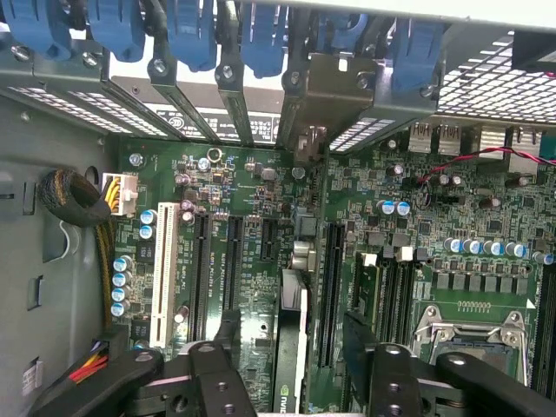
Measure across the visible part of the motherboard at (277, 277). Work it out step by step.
Physical span ≈ 27.5 cm
Opposite edges: (115, 273), (546, 284)
Span in pixels = √((546 − 115)² + (284 − 273)²) = 431 px
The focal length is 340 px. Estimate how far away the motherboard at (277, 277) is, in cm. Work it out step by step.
Depth = focal length × physical span / span in pixels = 340 × 27.5 / 431 = 21.7 cm
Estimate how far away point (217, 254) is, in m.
0.214
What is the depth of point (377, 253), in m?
0.217
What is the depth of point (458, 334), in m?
0.219
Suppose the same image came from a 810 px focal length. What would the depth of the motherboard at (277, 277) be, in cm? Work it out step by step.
Depth = focal length × physical span / span in pixels = 810 × 27.5 / 431 = 51.7 cm
